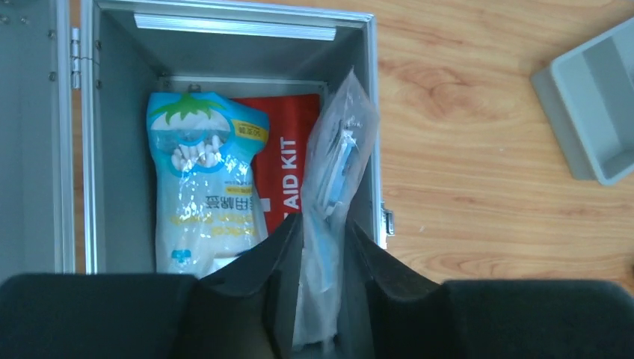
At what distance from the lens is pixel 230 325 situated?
0.05 meters

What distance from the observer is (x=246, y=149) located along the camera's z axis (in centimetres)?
24.2

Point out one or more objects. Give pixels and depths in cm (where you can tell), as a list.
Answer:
- red pouch (288,157): 27.3 cm
- clear packet (340,142)

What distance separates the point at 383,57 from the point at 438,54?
0.06 meters

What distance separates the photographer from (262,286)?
6.9 cm

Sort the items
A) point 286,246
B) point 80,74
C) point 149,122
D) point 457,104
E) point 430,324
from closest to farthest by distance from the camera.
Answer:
point 430,324, point 286,246, point 80,74, point 149,122, point 457,104

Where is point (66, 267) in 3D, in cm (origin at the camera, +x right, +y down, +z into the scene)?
(-12.6, 4.2, 15.7)

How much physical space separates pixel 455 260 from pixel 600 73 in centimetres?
27.2

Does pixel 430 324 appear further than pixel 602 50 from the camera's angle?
No

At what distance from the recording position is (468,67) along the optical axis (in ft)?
1.11

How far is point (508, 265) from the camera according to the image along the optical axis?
0.34 metres

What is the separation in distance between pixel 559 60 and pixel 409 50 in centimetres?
15.1

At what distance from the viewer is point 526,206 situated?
1.150 feet

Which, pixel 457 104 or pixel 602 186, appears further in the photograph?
pixel 602 186

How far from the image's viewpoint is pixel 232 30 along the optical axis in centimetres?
18.8

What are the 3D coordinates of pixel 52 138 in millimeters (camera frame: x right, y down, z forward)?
(-134, -22, 158)

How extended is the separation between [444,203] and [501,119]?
113 millimetres

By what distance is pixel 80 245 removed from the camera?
0.523 ft
